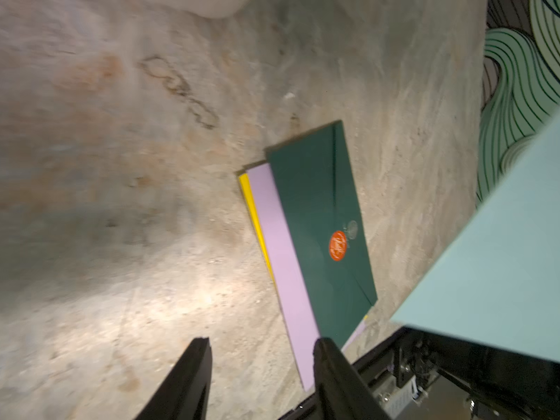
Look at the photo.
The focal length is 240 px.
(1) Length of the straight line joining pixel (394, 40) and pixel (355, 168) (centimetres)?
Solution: Best guess: 17 centimetres.
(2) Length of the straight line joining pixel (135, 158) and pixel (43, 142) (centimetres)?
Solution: Best guess: 4 centimetres.
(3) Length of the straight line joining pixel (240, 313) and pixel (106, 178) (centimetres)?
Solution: Best guess: 14 centimetres.
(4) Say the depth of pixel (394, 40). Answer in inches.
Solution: Its depth is about 12 inches.
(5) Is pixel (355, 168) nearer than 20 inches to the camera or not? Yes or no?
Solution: Yes
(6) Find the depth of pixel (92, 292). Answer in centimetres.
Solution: It's 13 centimetres away.
